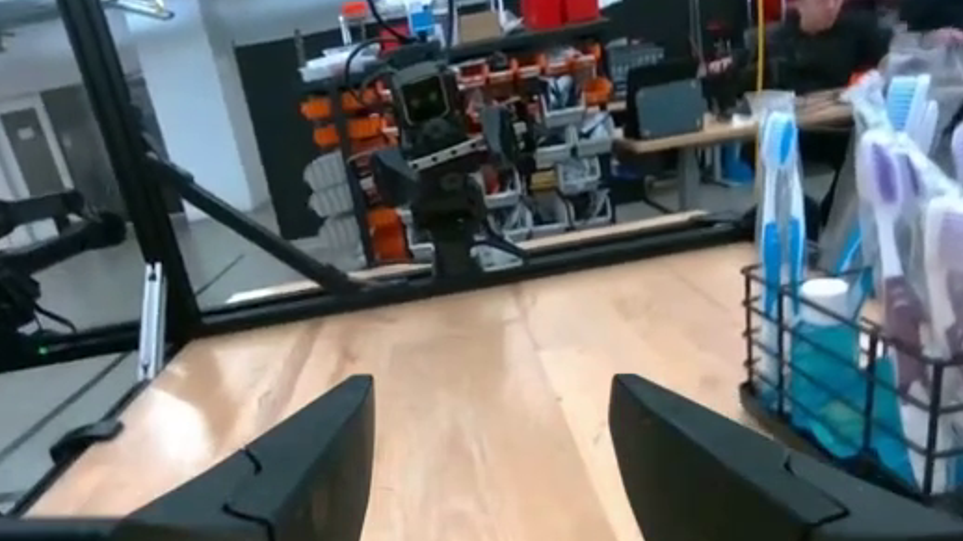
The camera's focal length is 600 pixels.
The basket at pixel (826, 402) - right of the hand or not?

Yes.

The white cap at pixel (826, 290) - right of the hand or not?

Yes.

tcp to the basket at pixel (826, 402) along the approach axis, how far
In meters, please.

0.192 m.

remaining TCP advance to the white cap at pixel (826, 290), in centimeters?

21.4 cm.

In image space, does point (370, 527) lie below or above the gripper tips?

Below.

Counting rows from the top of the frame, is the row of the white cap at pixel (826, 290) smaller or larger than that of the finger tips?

Smaller.

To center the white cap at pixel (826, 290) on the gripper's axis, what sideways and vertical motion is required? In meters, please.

Right: 0.206 m, down: 0.058 m.

